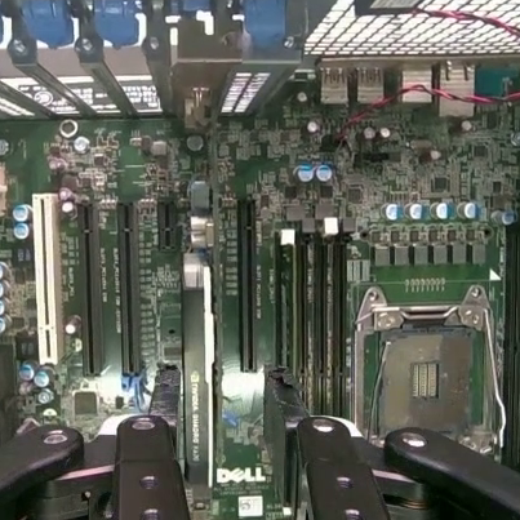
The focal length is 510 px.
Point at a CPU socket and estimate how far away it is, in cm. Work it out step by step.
Pixel: (429, 364)
Opposite edges: (354, 369), (497, 369)
Apparent span = 497 − 354 = 143 px
Actual span ≈ 7.7 cm
Depth = focal length × actual span / apparent span = 510 × 7.7 / 143 = 27.5 cm
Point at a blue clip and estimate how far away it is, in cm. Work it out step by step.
Pixel: (47, 22)
Opposite edges: (27, 27), (70, 15)
Apparent span = √((70 − 27)² + (27 − 15)²) = 45 px
Actual span ≈ 1.2 cm
Depth = focal length × actual span / apparent span = 510 × 1.2 / 45 = 13.6 cm
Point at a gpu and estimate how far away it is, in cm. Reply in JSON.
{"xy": [200, 349], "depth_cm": 19.7}
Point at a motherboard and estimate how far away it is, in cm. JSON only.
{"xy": [434, 169], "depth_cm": 26.7}
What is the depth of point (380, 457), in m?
0.099
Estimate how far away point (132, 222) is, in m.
0.264
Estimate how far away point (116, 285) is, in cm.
26.7
